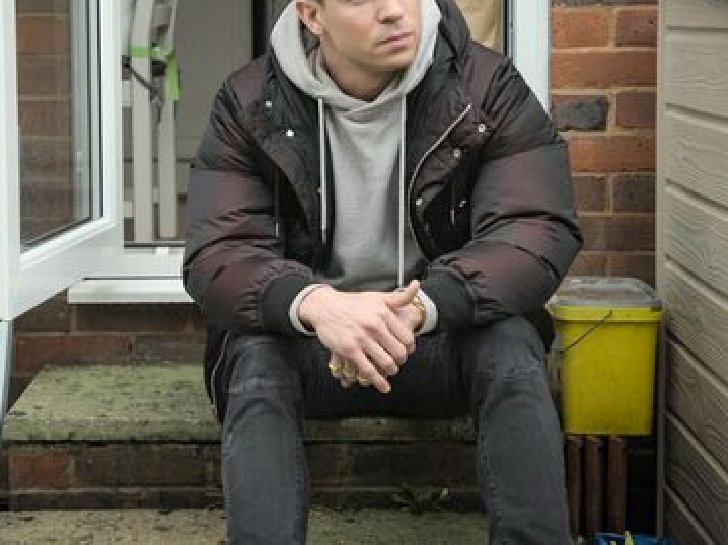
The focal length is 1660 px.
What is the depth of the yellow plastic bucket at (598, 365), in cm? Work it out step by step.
Edges: (604, 276), (604, 435)
Actual size ≈ 31.1 cm
Apparent size = 435 − 276 = 159 px
Depth = focal length × actual size / apparent size = 1660 × 31.1 / 159 = 324.7 cm
